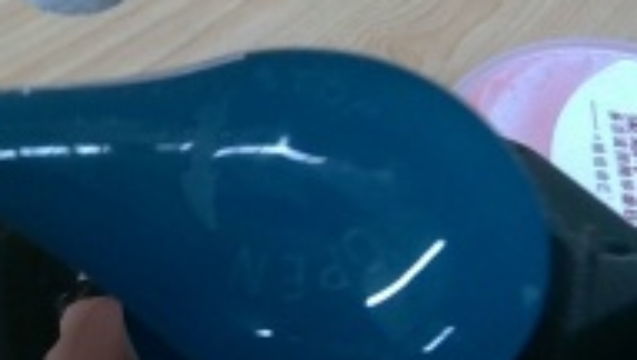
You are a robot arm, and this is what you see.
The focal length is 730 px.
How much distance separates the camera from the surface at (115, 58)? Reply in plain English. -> From the lens, the surface at (115, 58) is about 24.1 cm away.
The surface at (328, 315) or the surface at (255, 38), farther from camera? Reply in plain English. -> Between the surface at (328, 315) and the surface at (255, 38), the more distant from the lens is the surface at (255, 38).
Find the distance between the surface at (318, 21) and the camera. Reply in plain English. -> The surface at (318, 21) has a depth from the camera of 26.6 cm.
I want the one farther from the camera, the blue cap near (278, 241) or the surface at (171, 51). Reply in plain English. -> Measured from the camera, the farther of the blue cap near (278, 241) and the surface at (171, 51) is the surface at (171, 51).
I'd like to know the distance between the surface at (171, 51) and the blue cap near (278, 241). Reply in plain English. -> The segment joining the surface at (171, 51) and the blue cap near (278, 241) has a length of 19.7 cm.
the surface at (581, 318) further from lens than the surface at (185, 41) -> no
